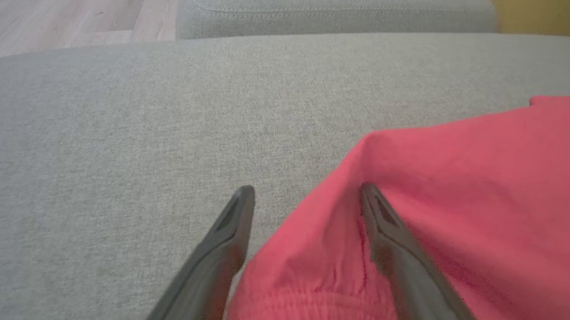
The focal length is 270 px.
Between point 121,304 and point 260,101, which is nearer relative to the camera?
point 121,304

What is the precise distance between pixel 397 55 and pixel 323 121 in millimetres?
120

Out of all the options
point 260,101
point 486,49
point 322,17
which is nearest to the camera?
point 260,101

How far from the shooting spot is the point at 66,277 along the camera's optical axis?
123mm

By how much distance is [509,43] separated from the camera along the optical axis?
0.268 metres

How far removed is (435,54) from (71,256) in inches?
11.90

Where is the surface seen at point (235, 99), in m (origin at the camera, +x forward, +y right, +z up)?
(0.198, -0.035, 0.043)

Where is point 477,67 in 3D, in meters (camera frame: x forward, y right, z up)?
(0.229, 0.173, 0.084)

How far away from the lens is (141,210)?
0.143 meters

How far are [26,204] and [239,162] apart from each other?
11.4 centimetres

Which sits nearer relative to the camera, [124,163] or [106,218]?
[106,218]

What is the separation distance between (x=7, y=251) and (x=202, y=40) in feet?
0.703

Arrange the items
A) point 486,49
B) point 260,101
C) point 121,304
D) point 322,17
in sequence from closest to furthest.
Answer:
point 121,304 → point 260,101 → point 486,49 → point 322,17

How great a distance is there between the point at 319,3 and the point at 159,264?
0.399m

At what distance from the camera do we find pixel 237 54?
0.802 ft

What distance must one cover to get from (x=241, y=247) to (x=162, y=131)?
0.405 feet

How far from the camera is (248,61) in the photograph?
0.774ft

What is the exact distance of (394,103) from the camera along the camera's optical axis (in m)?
0.193

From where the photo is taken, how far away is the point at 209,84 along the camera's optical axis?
0.212 m

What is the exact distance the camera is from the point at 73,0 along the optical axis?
1.122m

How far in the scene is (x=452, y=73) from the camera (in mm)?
221

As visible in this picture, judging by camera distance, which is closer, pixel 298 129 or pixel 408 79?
pixel 298 129

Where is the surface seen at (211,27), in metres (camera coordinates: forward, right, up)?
(0.390, -0.102, 0.186)
